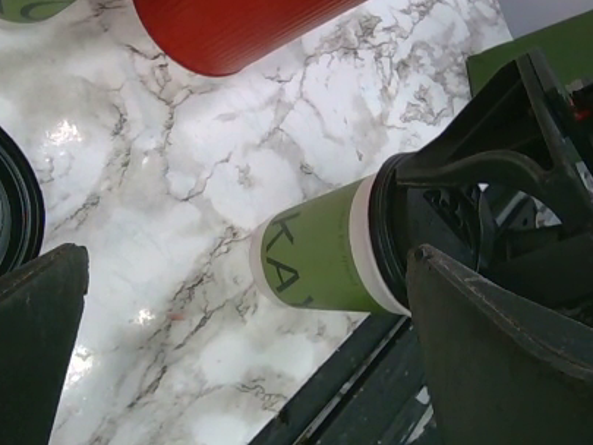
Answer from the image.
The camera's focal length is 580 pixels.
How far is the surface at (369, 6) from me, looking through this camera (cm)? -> 53.1 cm
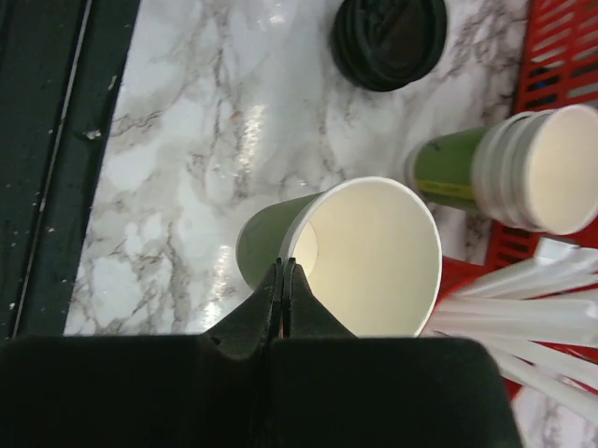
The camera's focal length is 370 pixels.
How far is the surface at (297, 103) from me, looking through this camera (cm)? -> 33.1 cm
